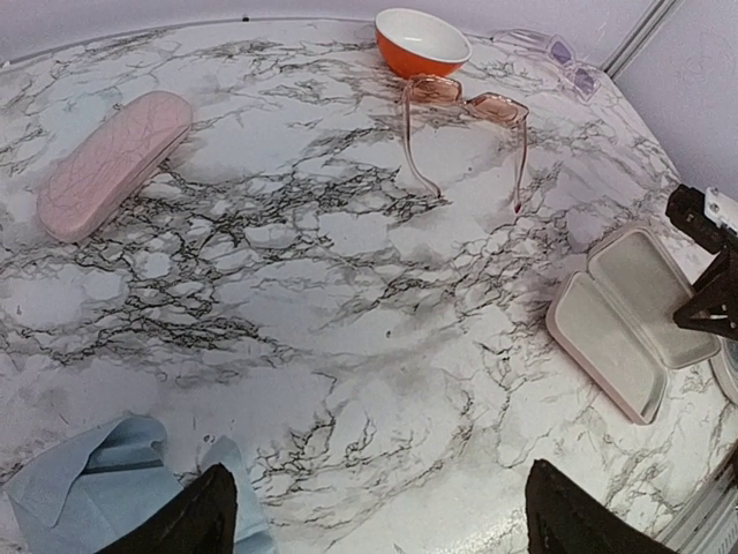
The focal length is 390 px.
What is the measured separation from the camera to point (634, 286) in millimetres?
294

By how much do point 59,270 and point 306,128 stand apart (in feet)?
0.820

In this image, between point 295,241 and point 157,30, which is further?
point 157,30

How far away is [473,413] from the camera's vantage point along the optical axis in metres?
0.271

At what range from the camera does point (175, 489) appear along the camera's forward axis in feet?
0.639

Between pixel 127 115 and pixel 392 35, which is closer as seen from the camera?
pixel 127 115

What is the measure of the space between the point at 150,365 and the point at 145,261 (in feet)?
0.257

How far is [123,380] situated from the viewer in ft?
0.711

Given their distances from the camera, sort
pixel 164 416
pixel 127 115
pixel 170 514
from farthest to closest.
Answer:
pixel 127 115 → pixel 164 416 → pixel 170 514

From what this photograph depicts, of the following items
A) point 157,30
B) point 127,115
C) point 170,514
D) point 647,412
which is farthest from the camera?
point 157,30

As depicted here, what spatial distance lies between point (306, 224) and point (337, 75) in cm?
20.5

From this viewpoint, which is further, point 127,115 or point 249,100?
point 249,100

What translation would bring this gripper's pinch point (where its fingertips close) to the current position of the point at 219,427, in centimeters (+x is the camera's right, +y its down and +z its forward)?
(-10.1, 3.8, 13.1)

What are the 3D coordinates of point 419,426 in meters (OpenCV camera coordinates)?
(0.030, 0.098, 0.258)

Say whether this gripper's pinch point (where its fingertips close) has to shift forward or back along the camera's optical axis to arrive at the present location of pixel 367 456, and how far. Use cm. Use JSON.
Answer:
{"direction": "forward", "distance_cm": 14.8}

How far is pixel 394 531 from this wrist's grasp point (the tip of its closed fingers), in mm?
170

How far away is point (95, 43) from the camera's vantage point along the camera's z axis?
33.2 centimetres

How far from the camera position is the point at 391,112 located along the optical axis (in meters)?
0.383

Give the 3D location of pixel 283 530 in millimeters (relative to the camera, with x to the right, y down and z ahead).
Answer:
(-58, 153, 207)

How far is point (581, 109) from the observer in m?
0.522

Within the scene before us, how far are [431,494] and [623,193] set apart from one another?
1.503 feet

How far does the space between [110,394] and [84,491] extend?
6.8cm

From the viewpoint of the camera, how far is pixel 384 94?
39.5 centimetres

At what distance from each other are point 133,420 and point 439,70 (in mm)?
427

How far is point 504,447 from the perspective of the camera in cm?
26.7

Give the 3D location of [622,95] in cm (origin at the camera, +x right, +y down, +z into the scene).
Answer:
(50.2, -38.7, 62.3)

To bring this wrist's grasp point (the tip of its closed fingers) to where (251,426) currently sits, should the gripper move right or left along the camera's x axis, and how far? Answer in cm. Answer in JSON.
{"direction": "left", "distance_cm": 8.1}
